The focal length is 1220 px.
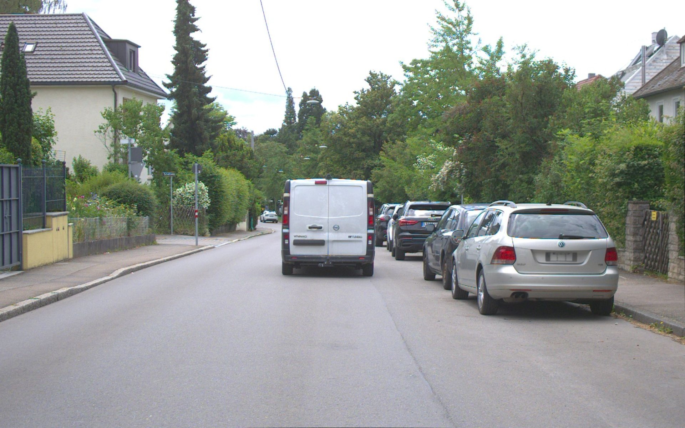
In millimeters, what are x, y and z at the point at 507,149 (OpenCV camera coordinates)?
(5211, -1858, 38093)

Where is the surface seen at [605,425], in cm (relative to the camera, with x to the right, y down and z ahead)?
(179, 145, 827)

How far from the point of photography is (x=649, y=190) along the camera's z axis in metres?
23.5

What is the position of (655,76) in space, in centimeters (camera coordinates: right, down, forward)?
(1565, -655, 6071)

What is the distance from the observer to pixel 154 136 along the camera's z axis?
5644cm

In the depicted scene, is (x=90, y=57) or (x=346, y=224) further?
(x=90, y=57)

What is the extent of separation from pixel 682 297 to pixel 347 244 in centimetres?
757

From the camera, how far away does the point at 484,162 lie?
130 feet

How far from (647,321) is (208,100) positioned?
2496 inches

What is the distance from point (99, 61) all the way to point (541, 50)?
3125cm

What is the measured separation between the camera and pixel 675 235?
2160 centimetres

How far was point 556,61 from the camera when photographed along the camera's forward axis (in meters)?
35.4

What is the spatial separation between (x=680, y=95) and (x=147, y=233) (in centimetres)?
2652

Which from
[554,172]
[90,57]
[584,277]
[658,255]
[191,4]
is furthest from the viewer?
[191,4]

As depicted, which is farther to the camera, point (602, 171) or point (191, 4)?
point (191, 4)

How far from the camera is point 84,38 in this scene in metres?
63.2

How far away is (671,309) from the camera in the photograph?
614 inches

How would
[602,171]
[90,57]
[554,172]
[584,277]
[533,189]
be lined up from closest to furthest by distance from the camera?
[584,277], [602,171], [554,172], [533,189], [90,57]

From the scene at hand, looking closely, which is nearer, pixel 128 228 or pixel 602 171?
pixel 602 171

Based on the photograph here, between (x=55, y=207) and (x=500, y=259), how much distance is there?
545 inches

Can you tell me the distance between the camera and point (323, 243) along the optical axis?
23.3m

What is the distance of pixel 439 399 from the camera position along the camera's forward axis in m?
9.31

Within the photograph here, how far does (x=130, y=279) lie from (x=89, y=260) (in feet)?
15.4
